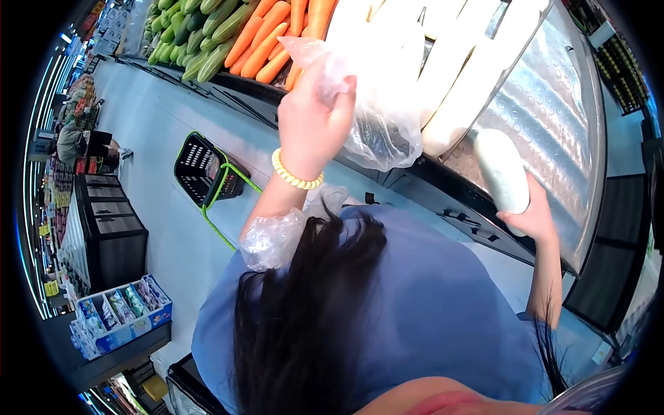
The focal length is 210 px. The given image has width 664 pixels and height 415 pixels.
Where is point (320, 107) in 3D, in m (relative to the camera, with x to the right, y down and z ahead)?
(-0.020, -0.085, 0.180)

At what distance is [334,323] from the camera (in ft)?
0.472

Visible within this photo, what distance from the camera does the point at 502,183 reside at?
22.4cm

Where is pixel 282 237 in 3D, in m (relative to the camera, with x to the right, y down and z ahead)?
(-0.065, 0.040, 0.223)

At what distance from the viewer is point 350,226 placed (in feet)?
0.813

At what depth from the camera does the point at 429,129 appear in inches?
15.63

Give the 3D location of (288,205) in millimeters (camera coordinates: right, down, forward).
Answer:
(-63, 5, 247)

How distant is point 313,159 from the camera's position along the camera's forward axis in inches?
8.27

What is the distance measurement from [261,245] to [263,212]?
0.057 meters

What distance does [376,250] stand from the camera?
8.27 inches

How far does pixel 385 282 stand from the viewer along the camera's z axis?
18.0 cm

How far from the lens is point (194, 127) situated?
5.361ft

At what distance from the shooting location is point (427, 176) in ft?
1.682
